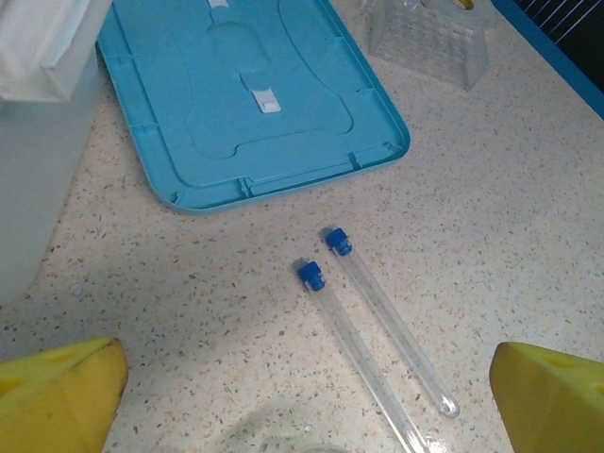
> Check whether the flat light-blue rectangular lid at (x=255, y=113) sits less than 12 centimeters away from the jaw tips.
nope
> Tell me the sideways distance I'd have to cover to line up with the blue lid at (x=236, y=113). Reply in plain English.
6.4 centimeters left or so.
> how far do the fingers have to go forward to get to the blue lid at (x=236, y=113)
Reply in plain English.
The blue lid at (x=236, y=113): 26.4 centimeters.
